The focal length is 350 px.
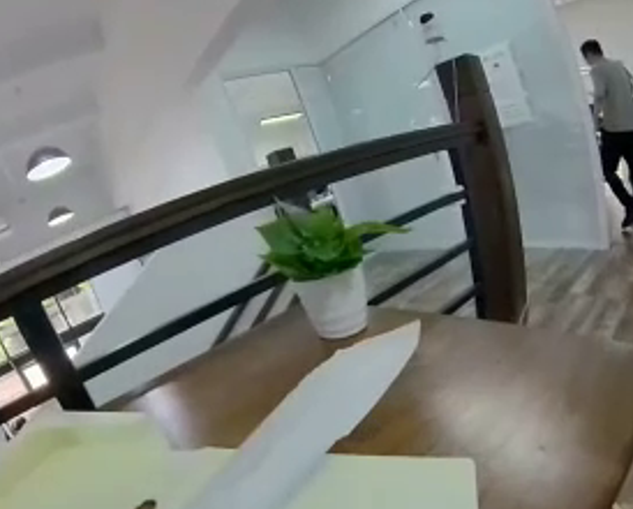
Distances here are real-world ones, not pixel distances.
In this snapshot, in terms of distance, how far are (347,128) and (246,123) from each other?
3.902 feet

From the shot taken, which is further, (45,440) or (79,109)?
(79,109)

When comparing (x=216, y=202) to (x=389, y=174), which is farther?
(x=389, y=174)

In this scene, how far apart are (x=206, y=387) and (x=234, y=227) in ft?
6.88

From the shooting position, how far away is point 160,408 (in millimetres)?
426

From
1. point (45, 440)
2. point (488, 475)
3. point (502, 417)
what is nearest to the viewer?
point (488, 475)

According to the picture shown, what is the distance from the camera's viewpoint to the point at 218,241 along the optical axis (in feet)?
7.80

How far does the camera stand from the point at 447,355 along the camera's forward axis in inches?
15.47

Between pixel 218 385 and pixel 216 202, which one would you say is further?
pixel 216 202

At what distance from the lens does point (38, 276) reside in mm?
475

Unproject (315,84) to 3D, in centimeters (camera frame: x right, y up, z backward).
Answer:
(6.2, 204.8, -439.4)

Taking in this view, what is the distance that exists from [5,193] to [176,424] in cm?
572.7

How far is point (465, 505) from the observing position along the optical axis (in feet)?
0.64

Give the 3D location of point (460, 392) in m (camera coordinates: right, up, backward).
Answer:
(0.141, -0.119, -0.321)

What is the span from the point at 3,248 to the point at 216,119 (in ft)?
12.81

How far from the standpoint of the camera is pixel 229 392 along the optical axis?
0.43 meters

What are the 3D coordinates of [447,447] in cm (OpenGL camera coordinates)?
(11.1, -14.1, -25.4)

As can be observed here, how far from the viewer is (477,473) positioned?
0.727 feet

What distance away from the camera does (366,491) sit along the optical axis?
0.721ft

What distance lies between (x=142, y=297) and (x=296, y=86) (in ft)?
10.90

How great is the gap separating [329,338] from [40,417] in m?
0.44

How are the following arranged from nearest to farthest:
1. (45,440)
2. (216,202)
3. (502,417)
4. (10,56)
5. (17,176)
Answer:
(502,417) < (45,440) < (216,202) < (10,56) < (17,176)

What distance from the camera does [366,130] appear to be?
4.24 metres
